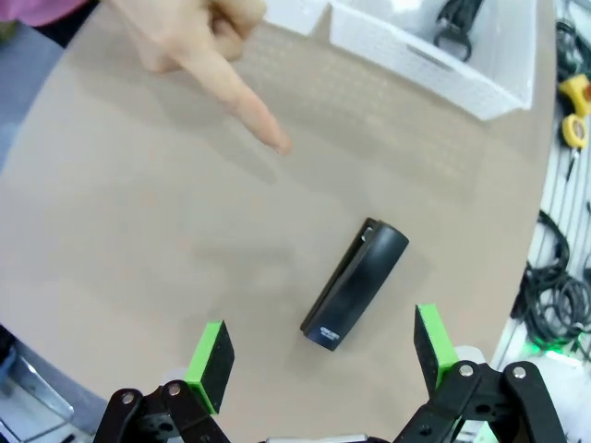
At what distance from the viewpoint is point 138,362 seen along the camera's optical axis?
27.9 cm

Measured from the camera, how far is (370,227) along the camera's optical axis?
0.294 m

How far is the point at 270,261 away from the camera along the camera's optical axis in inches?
11.64

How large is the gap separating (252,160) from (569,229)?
57.0 cm

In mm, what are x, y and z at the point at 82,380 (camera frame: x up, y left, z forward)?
(-161, 223, 272)

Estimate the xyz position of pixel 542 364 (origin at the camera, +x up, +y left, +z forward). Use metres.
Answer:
(-0.224, -0.401, 0.407)

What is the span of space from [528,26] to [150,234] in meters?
0.472

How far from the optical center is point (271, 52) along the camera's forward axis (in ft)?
1.024

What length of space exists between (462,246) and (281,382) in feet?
0.724

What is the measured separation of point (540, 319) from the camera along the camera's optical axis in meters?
0.421

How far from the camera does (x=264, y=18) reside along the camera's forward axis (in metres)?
0.311

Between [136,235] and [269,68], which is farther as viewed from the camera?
[269,68]

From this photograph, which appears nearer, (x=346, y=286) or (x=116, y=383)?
(x=346, y=286)

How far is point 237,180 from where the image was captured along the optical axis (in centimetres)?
29.9

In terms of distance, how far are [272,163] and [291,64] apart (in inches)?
4.28

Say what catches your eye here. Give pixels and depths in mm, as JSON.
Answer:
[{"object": "table", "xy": [112, 240], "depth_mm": 287}, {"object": "stapler", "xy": [355, 287], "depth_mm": 254}]

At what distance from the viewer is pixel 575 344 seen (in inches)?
15.41

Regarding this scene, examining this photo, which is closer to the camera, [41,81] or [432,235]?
[432,235]
